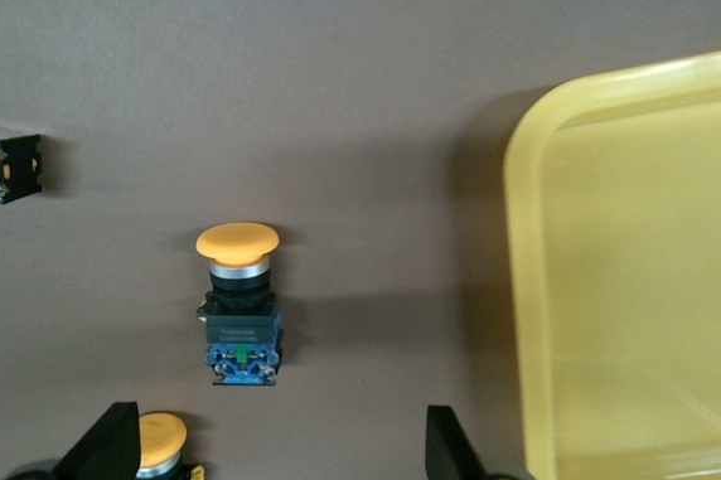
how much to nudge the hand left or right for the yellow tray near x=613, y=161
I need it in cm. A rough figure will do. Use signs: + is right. +16
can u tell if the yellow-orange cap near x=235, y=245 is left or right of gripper left
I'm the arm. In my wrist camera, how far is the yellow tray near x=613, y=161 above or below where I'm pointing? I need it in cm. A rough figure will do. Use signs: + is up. +9
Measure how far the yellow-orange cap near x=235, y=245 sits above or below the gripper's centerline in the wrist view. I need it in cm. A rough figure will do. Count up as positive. +5
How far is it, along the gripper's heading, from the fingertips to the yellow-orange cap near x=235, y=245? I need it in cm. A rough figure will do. 7
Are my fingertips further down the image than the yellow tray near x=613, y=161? yes
